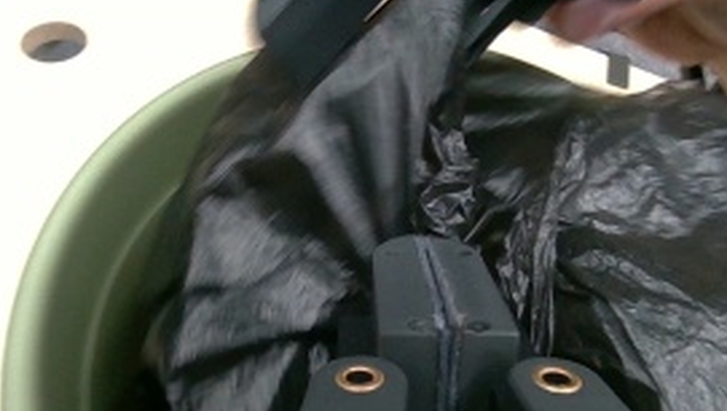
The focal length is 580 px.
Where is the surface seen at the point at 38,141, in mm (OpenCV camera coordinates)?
(-227, -45, 412)

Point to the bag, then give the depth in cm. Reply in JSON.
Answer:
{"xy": [315, 192], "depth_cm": 12.0}

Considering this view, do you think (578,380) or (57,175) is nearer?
(578,380)

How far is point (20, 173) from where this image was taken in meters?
0.39

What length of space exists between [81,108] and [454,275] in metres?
0.41

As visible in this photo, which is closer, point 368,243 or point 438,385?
point 438,385

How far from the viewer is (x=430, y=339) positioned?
79 mm

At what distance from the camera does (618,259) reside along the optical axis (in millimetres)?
109

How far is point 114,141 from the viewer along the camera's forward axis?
0.570 feet

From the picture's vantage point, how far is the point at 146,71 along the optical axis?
46.4 cm

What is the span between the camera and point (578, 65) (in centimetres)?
51.7

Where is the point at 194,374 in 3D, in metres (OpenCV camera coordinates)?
(-0.031, 0.031, 0.106)

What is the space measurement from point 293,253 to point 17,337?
73mm

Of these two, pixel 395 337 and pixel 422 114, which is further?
pixel 422 114

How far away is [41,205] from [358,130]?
0.33 meters

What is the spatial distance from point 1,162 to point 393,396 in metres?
0.42

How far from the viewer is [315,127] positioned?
121 mm

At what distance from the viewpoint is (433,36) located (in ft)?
0.45
